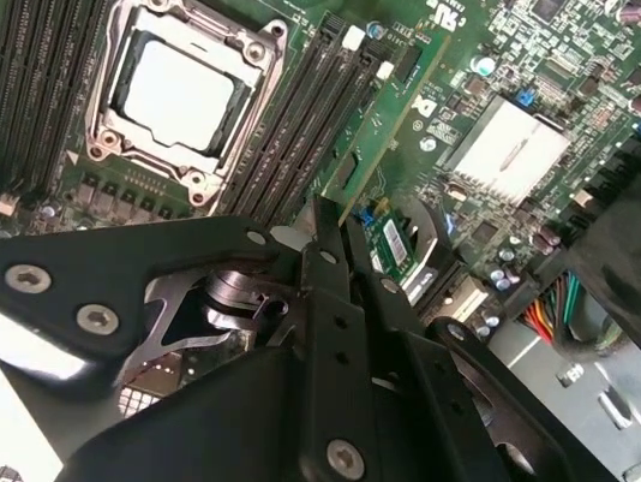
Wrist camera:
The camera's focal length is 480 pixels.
Let me know the depth of the point at (514, 433). ~10.3 centimeters
Tell me the distance between the camera and the point at (225, 317). ~11.1 centimeters
distance from camera to the point at (193, 22)? ~20.7 centimeters
what's the real distance the point at (36, 265) to the point at (619, 359) ~25.8 centimeters
Is the point at (619, 359) nearer to the camera than the point at (177, 481), or the other way round? The point at (177, 481)
